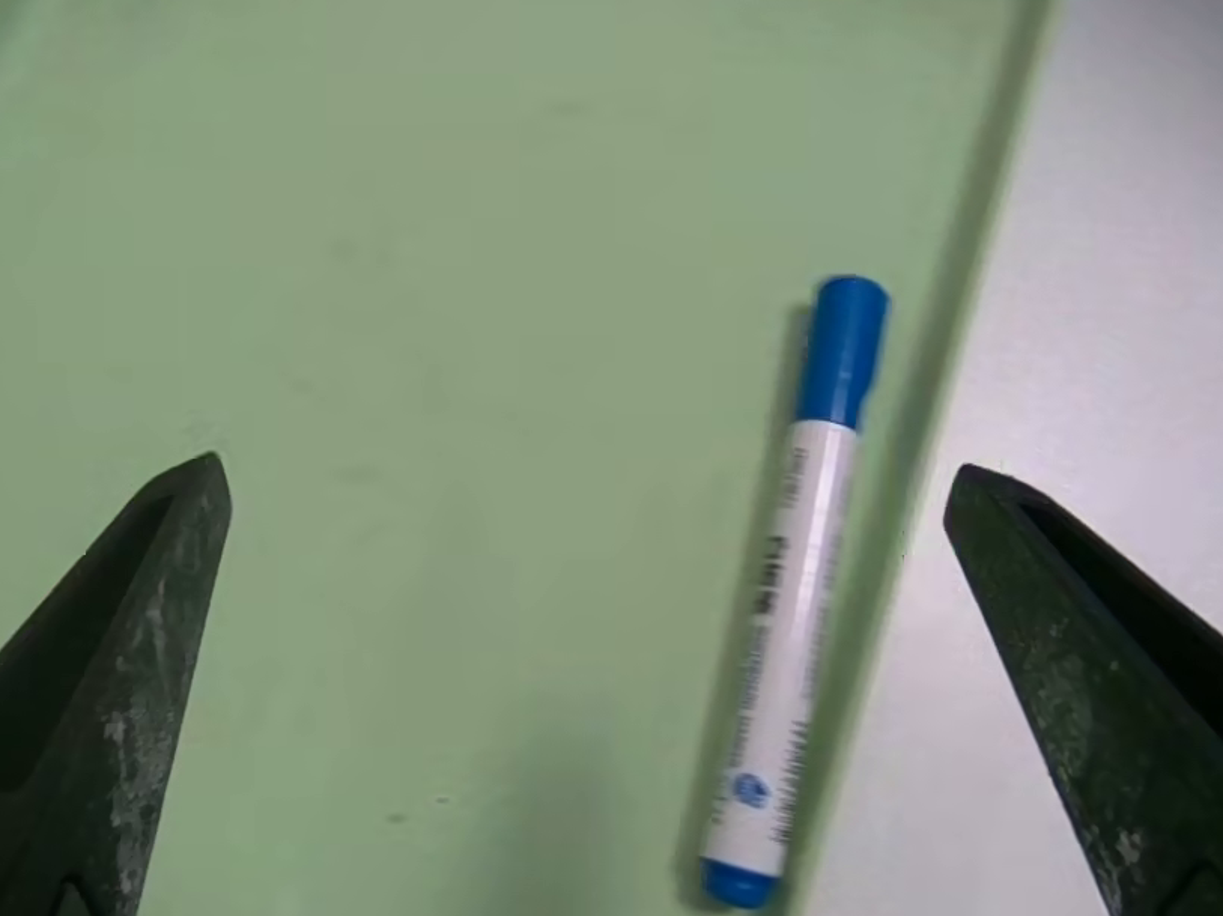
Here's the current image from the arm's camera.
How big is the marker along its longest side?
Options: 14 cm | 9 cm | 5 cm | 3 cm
14 cm
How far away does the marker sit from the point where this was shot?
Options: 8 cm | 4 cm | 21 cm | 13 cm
21 cm
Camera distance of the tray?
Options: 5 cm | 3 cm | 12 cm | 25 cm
25 cm
